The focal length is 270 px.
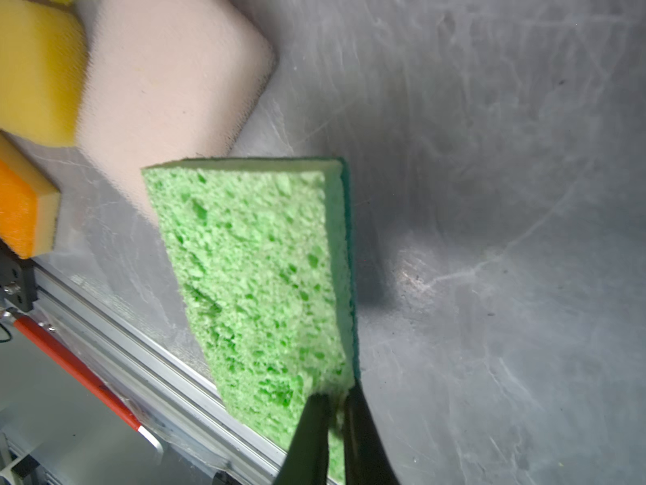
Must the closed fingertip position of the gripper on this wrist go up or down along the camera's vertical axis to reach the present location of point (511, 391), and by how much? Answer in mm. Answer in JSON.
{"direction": "down", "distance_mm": 27}

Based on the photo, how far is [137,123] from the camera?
142 mm

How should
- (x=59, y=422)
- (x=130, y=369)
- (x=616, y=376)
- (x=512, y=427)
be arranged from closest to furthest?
(x=616, y=376) → (x=512, y=427) → (x=130, y=369) → (x=59, y=422)

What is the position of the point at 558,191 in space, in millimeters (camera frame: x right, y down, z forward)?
(97, -20, 106)

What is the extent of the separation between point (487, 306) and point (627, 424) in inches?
3.33

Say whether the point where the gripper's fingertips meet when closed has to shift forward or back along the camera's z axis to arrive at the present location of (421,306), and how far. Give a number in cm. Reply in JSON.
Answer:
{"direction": "forward", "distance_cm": 5.1}

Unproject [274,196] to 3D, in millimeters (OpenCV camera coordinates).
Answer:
(-12, -10, 66)

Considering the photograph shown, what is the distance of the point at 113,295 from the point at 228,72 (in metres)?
0.231

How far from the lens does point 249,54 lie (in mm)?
112

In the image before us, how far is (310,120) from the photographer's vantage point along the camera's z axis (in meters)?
0.134

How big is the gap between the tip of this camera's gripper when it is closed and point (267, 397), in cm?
2.5

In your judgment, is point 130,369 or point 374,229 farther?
point 130,369

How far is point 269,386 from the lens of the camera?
0.322 ft

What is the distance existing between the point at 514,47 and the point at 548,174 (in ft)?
0.157

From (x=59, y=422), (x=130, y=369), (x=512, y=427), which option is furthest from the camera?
(x=59, y=422)

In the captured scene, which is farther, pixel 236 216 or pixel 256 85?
pixel 256 85

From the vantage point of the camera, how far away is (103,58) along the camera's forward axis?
137mm

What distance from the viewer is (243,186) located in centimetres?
7.0

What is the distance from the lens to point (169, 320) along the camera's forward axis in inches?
9.25

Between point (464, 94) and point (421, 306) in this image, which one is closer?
point (464, 94)

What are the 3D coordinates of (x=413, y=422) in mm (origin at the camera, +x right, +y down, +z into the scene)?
(59, 109, 177)

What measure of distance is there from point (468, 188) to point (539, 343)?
0.267 ft

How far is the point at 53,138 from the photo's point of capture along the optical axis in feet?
0.555

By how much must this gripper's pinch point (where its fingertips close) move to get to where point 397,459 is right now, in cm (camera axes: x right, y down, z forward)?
(4.9, 9.6, 9.8)

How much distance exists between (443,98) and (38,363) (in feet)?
1.730

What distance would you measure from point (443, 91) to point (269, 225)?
0.093 m

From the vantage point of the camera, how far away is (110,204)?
21.2 cm
